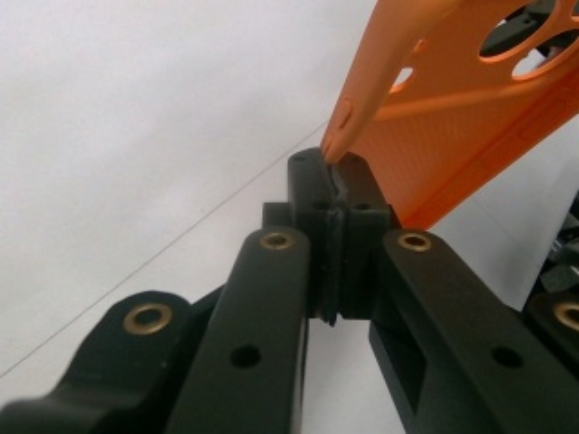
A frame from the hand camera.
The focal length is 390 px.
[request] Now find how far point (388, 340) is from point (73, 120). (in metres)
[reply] About 0.217 m.
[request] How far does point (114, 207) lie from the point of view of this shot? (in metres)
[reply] About 0.213 m.
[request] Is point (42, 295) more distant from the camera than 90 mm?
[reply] Yes.
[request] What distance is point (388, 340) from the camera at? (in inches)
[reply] About 3.2 in.
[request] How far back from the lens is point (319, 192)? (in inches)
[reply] About 3.9 in.
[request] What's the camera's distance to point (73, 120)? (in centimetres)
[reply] About 22.3 cm.
